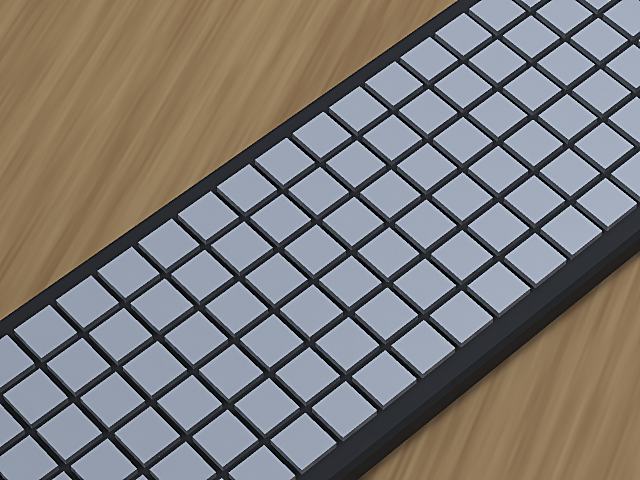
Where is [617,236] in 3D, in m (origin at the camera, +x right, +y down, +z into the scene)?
(0.110, -0.001, 0.731)

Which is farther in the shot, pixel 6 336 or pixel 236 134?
pixel 236 134

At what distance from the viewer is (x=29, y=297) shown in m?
0.731

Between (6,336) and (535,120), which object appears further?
(535,120)

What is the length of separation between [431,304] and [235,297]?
0.231ft

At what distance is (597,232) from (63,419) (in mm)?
207

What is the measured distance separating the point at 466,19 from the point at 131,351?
0.200 metres

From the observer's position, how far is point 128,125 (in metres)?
0.779

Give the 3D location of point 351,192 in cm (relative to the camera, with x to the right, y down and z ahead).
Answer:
(1.2, -1.8, 74.2)

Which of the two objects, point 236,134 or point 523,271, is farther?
point 236,134

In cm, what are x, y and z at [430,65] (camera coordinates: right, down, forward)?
(4.3, -6.8, 77.5)

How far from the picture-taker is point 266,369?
0.697m

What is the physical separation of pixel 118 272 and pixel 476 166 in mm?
141

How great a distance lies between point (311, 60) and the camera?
799mm

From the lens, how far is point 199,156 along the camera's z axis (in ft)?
2.526

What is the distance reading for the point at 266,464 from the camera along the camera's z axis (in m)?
0.671

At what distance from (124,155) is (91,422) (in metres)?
0.131

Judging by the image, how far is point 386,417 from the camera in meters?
0.686

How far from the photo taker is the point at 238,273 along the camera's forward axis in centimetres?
71.9

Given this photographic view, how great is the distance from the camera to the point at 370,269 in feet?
2.368

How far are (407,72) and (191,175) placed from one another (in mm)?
94
